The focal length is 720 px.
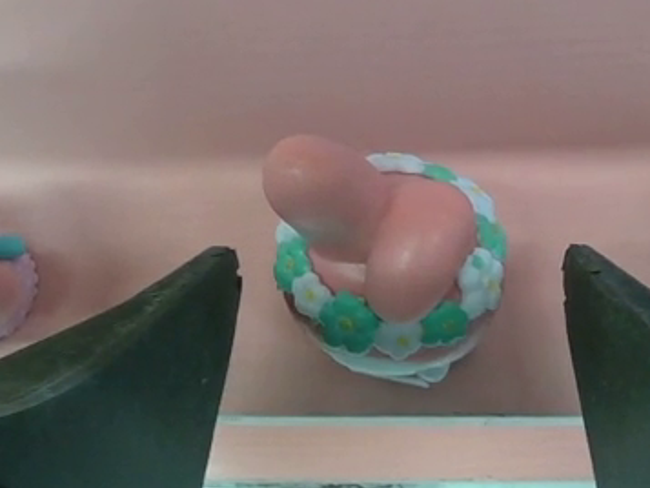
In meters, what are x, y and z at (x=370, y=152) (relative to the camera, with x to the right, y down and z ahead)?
(0.013, -0.025, 0.193)

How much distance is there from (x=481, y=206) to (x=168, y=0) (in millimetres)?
139

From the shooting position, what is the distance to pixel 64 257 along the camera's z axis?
0.196m

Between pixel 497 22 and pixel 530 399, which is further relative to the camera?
pixel 497 22

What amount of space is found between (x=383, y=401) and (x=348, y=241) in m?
0.062

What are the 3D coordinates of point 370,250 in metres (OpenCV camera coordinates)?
(0.008, 0.001, 0.120)

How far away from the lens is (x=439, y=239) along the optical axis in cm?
11.5

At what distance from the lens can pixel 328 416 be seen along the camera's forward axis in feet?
0.554

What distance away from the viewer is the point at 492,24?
202 millimetres

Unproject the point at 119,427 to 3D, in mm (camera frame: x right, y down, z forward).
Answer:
(-26, 23, 99)

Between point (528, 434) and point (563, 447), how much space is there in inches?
0.63

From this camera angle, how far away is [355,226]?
116 millimetres

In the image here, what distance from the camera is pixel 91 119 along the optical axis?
0.693ft

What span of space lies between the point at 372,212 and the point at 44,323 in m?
0.108

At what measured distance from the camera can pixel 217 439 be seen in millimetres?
342

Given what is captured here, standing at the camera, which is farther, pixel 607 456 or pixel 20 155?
pixel 20 155

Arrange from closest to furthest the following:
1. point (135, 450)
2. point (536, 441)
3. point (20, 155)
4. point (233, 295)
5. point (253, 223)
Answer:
point (135, 450) < point (233, 295) < point (253, 223) < point (20, 155) < point (536, 441)

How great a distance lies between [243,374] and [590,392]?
0.276ft

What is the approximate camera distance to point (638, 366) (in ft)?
0.310

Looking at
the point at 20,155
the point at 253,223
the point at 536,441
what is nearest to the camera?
the point at 253,223

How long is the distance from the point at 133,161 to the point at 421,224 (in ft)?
0.370

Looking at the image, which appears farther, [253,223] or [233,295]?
[253,223]

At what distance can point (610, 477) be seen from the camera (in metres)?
0.112
